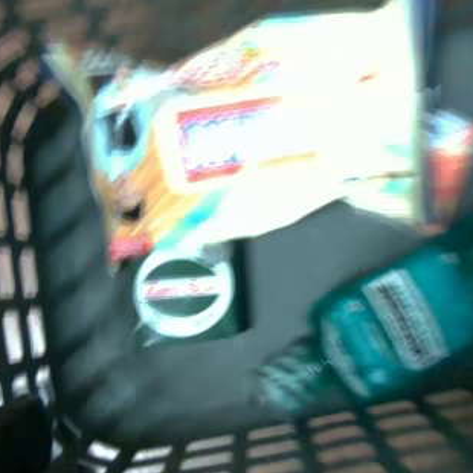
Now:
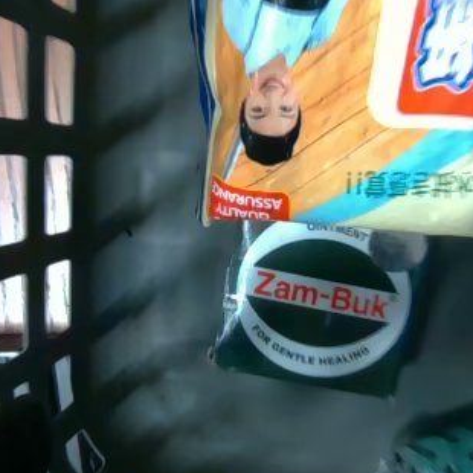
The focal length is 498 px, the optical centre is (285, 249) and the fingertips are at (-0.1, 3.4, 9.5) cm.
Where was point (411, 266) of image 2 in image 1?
[224, 259]
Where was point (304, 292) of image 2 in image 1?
[172, 289]
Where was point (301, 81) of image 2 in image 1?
[136, 181]
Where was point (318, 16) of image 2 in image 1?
[135, 151]
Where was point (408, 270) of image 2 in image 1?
[223, 261]
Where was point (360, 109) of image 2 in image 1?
[166, 188]
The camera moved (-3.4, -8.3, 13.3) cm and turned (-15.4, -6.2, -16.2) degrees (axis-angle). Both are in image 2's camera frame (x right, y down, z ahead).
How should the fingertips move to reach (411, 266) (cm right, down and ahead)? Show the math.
In image 1: (224, 259)
Lens distortion: small
With the camera's turn undone = (224, 259) rotated by (15.4, 6.2, 16.2) degrees = (296, 114)
Shift in y = 114 − 266 = -152 px
Pixels from centre = 114 − 249 = -135 px
Depth = (focal length × move down − pixels from centre × move ahead) / shift = (498 × (-8.3) − (-135) × 13.3) / (-152) = (-4133.4 − (-1795.5)) / (-152) = -2337.9 / (-152) = 15.4 cm
Right of the camera = (x − centre x) × depth / focal length = (411 − 285) × 15.4 / 498 = 3.9 cm
Down from the camera = (y − centre y) × depth / focal length = (266 − 249) × 15.4 / 498 = 0.5 cm
From the fingertips = (right, down, depth) − fingertips = (3.9, 0.5, 15.4) − (-0.1, 3.4, 9.5) = (4.0, -2.9, 5.9) cm
Is that point where the fingertips would close? no
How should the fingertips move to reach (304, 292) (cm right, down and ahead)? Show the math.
In image 1: (172, 289)
Lens distortion: small
With the camera's turn undone = (172, 289) rotated by (15.4, 6.2, 16.2) degrees = (238, 130)
Shift in y = 130 − 292 = -162 px
Pixels from centre = 130 − 249 = -119 px
Depth = (focal length × move down − pixels from centre × move ahead) / shift = (498 × (-8.3) − (-119) × 13.3) / (-162) = (-4133.4 − (-1582.7)) / (-162) = -2550.7 / (-162) = 15.7 cm
Right of the camera = (x − centre x) × depth / focal length = (304 − 285) × 15.7 / 498 = 0.6 cm
Down from the camera = (y − centre y) × depth / focal length = (292 − 249) × 15.7 / 498 = 1.4 cm
From the fingertips = (right, down, depth) − fingertips = (0.6, 1.4, 15.7) − (-0.1, 3.4, 9.5) = (0.7, -2.0, 6.2) cm
Is that point where the fingertips would close? no
